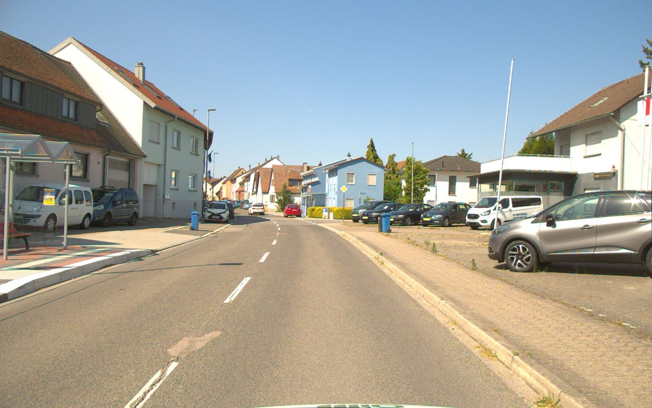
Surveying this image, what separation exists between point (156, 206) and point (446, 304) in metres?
33.3

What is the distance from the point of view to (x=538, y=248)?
11.2m

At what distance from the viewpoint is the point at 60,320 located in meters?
7.26

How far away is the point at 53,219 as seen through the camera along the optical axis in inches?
813

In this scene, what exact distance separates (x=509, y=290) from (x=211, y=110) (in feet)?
123

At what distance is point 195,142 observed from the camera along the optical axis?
4597 centimetres

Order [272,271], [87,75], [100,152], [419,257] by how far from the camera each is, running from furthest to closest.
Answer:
[87,75] > [100,152] > [419,257] > [272,271]

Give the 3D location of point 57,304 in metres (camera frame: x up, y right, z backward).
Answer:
(-1.51, -4.18, -8.38)

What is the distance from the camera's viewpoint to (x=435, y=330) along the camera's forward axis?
6.64 meters

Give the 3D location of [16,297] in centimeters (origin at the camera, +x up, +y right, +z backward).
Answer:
(-146, -498, -868)

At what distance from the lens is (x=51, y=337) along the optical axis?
6277mm

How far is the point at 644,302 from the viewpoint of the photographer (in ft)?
24.6

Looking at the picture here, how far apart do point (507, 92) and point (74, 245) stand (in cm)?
1717

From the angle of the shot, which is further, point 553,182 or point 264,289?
point 553,182

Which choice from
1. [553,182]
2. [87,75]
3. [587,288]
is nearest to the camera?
[587,288]

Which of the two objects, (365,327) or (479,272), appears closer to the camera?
(365,327)

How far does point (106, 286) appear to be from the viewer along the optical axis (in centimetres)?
1014

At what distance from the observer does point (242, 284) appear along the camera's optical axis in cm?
1017

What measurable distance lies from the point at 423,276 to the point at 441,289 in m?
1.55

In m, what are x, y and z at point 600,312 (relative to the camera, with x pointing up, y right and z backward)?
(-1.36, 3.43, -6.99)

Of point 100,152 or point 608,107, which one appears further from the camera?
point 608,107

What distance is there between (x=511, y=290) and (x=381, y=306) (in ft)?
7.63

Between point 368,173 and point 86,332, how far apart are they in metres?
57.0
